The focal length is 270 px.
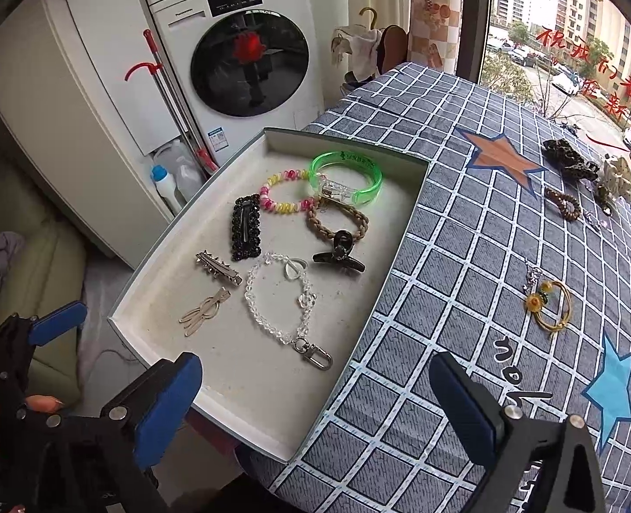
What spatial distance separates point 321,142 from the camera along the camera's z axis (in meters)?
0.299

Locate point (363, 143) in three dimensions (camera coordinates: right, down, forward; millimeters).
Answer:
(53, -125, 276)

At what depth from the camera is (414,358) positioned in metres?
0.185

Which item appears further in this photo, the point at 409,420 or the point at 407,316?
the point at 407,316

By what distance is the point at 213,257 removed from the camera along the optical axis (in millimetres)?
256

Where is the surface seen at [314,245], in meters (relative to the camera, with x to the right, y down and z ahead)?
(-0.001, -0.010, 0.246)

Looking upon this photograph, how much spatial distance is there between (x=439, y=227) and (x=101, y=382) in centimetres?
120.7

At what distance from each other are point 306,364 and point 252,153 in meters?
0.257

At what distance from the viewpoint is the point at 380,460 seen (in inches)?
5.77

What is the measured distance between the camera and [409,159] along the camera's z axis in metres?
0.259

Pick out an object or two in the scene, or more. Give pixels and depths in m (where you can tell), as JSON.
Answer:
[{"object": "shallow white-lined tray", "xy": [217, 400], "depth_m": 0.182}, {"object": "clear bead bracelet", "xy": [278, 303]}, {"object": "dark scrunchie", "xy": [569, 154]}, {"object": "brown bead bracelet", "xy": [564, 202]}, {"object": "green bangle", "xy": [346, 178]}, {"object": "black beaded clip", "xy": [245, 229], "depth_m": 0.260}]

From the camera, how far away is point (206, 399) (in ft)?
0.595

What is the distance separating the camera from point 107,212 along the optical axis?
2.370ft

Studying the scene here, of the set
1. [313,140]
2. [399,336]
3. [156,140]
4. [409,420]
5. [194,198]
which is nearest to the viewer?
[409,420]

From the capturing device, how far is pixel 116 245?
83.0 cm

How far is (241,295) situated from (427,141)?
30.8cm

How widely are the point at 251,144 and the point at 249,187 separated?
6.0cm

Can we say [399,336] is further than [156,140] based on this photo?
No
